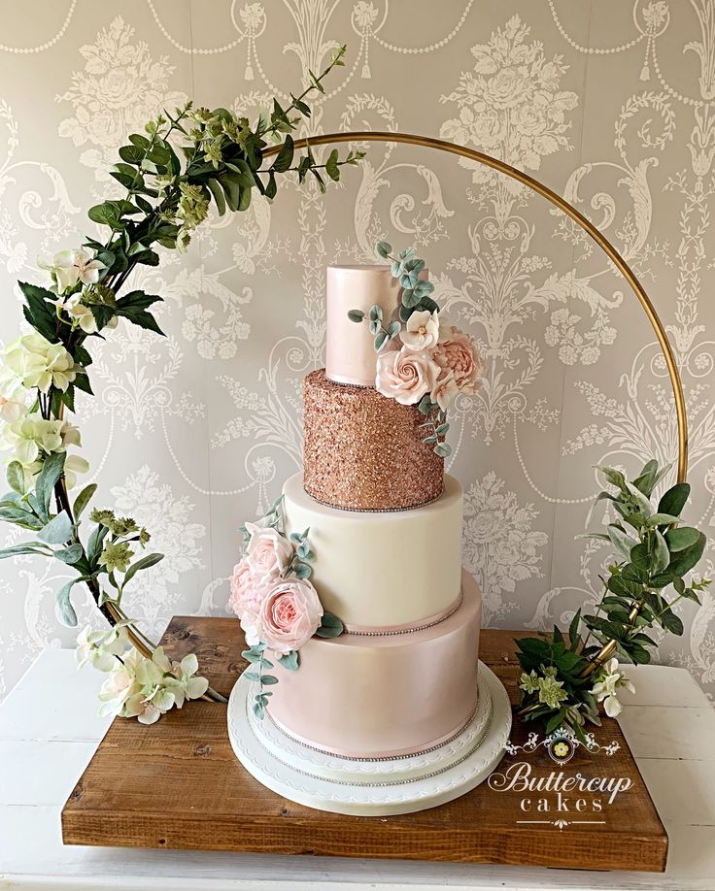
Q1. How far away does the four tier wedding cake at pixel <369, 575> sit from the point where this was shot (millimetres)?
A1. 1348 mm

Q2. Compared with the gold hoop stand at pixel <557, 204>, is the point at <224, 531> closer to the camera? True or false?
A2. false

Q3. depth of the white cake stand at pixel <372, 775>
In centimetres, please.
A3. 135.1 cm

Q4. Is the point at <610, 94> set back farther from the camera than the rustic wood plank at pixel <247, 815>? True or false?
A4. true

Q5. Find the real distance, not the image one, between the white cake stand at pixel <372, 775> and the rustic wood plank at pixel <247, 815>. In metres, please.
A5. 0.148 m

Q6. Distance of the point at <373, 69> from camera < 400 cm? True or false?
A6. true

